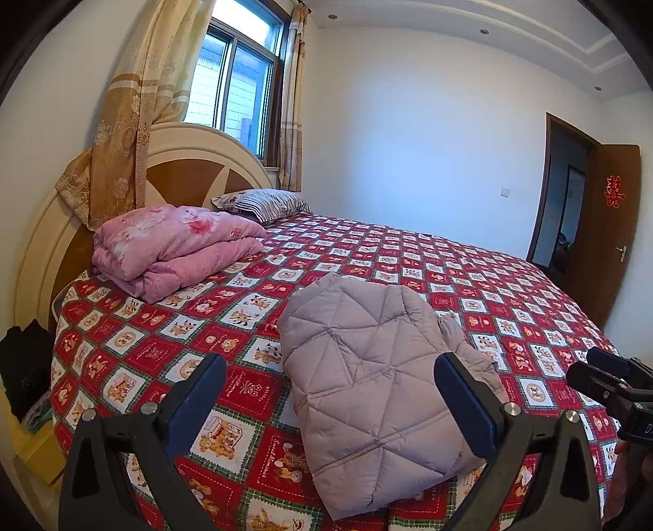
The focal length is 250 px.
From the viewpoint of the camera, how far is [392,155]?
206.1 cm

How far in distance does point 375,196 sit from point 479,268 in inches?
57.39

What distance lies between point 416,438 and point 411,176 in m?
2.31

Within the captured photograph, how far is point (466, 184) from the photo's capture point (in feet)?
6.51

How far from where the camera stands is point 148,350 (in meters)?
0.36

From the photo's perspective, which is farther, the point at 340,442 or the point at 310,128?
the point at 310,128

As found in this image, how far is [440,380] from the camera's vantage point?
0.10 metres

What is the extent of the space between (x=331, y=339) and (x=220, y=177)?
1289 mm

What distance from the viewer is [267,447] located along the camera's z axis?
0.843ft

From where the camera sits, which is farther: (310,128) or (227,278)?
(310,128)

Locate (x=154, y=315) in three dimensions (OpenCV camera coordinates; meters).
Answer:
(-0.388, 0.074, 0.457)

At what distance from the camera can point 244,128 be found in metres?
1.57

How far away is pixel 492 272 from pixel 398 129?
1.67 m

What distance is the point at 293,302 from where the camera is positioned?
0.39m

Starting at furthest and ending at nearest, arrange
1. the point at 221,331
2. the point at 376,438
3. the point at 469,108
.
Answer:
the point at 469,108 > the point at 221,331 > the point at 376,438

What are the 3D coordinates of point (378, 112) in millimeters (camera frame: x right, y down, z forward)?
(451, -1560, 1917)

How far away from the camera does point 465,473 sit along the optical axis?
0.710 ft
